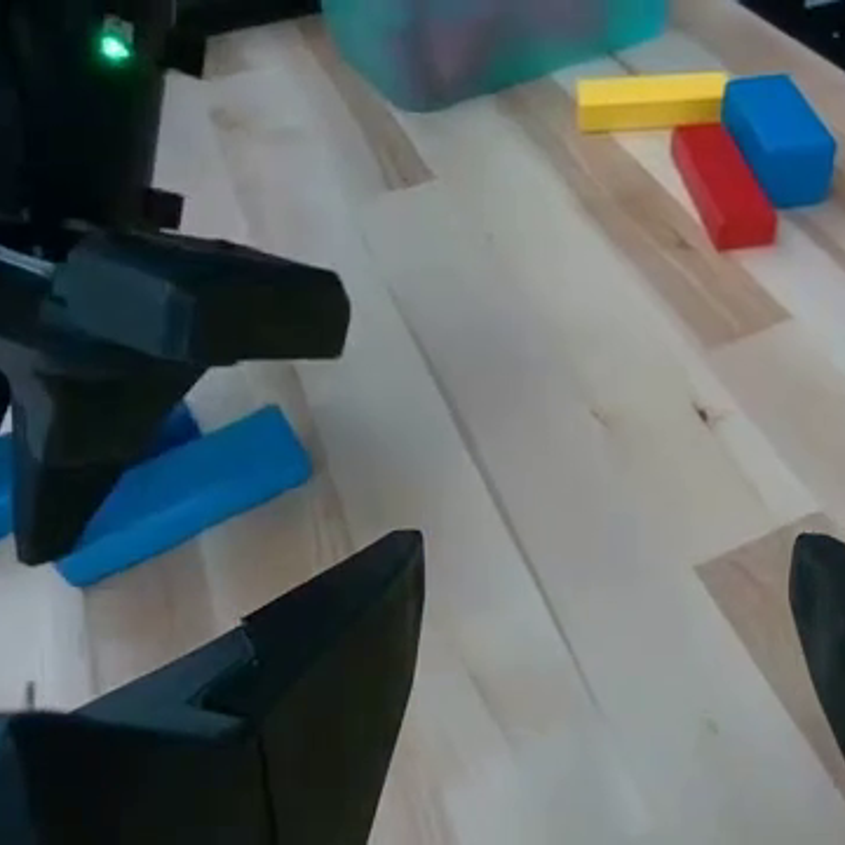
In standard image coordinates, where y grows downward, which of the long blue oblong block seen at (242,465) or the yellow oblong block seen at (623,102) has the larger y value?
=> the long blue oblong block
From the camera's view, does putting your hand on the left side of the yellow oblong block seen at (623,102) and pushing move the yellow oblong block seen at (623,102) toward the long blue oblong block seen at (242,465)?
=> no
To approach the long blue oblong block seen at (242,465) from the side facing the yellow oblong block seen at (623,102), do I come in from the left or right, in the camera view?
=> right
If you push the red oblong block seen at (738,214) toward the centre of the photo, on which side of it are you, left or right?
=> right
